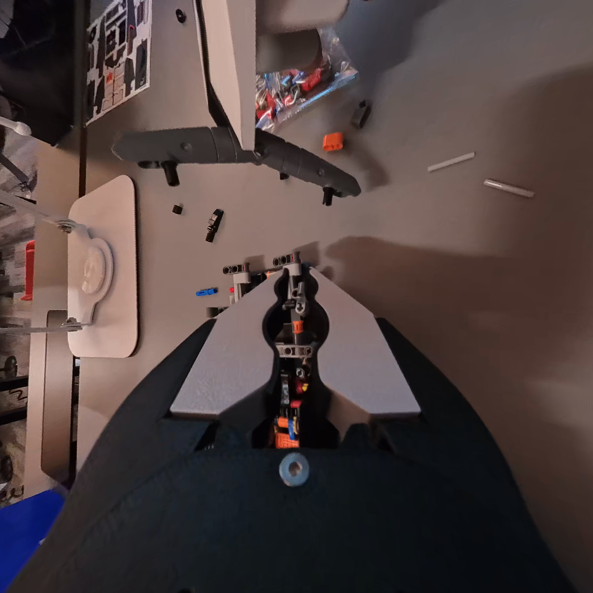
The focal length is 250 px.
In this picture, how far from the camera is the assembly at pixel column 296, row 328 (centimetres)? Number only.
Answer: 16
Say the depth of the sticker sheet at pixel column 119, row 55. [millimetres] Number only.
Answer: 329
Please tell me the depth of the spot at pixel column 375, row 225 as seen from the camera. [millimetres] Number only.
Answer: 171
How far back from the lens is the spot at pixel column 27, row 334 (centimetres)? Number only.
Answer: 230
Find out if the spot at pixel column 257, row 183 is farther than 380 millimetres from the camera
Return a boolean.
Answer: False
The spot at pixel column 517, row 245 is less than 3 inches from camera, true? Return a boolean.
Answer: False
